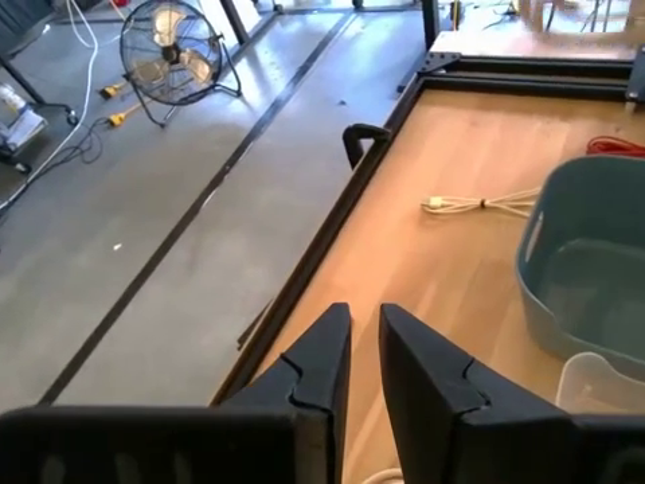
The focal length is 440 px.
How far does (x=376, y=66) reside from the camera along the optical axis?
237.4cm

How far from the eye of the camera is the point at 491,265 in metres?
0.525

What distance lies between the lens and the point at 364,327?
521 millimetres

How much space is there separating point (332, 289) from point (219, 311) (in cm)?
118.0

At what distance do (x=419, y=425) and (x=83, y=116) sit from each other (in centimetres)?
345.2

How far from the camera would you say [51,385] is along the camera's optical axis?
5.488ft

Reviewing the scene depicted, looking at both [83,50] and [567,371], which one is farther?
[83,50]

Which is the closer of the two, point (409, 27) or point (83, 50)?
point (409, 27)

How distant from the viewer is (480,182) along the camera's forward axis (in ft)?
1.993

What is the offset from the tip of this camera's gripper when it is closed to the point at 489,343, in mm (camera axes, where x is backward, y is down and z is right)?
(-359, 90, 171)

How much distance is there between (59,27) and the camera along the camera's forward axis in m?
4.195

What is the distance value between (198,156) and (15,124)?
143.0 centimetres

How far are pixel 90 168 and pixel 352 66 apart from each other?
64.66 inches

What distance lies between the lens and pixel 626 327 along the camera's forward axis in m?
0.438

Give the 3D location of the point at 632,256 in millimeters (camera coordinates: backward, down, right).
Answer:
(-479, 16, 344)

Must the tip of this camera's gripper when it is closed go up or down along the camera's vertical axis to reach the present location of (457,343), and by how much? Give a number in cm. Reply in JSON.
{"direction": "down", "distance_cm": 9.2}

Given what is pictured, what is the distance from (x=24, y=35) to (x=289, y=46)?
2.325 m

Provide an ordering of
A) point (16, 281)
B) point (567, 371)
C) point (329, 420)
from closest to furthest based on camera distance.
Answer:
1. point (329, 420)
2. point (567, 371)
3. point (16, 281)

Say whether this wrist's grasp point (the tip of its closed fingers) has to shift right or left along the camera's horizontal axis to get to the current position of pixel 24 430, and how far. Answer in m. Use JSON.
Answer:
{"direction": "left", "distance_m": 0.034}

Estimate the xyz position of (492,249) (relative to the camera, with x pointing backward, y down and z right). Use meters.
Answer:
(-0.539, 0.009, 0.211)

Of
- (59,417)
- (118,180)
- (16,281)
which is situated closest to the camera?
(59,417)

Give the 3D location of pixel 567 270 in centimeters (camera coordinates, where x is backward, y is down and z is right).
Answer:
(-49.0, 3.3, 27.8)

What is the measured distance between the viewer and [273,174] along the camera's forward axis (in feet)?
6.759

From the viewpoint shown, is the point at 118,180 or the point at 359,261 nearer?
the point at 359,261

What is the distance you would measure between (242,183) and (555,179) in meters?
1.770

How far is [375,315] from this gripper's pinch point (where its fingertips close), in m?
0.426

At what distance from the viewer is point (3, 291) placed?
210.5 cm
